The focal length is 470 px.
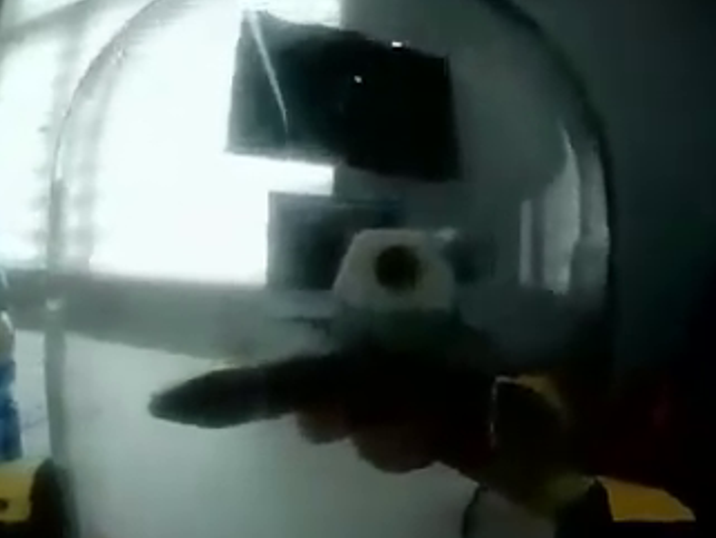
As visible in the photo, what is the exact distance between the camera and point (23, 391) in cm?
56.2

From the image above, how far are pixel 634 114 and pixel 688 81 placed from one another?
0.240m

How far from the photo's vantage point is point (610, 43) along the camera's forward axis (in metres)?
1.142

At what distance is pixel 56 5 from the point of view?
161.0 cm

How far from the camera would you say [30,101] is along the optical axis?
5.264ft

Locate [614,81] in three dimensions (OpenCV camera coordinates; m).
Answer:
(0.740, -0.528, 1.135)

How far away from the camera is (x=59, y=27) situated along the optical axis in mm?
1597

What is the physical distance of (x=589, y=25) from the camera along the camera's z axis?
1.161 metres

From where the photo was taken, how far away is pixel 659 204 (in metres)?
1.084

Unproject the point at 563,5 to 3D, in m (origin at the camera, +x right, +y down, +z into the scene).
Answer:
(0.639, -0.792, 1.185)

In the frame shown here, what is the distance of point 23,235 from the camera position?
62.01 inches

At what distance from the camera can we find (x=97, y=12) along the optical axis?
1.562 meters

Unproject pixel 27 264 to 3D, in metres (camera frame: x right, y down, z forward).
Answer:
(-1.312, -0.023, 1.565)
